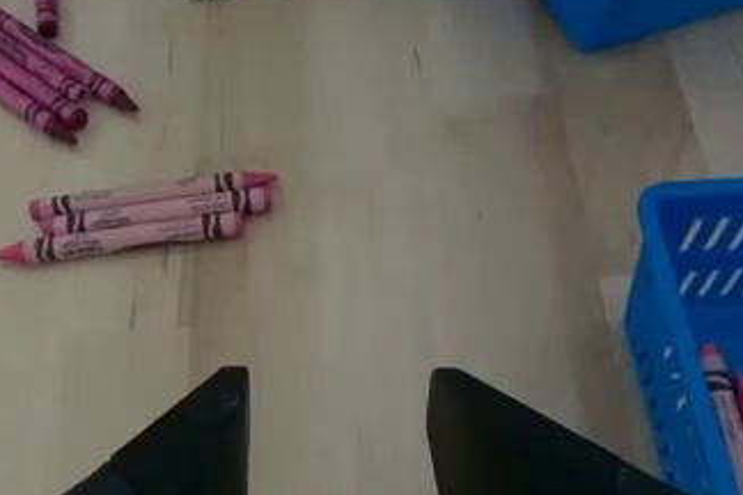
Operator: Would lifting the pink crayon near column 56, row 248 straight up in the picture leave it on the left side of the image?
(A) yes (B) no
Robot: A
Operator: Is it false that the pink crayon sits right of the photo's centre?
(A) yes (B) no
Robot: A
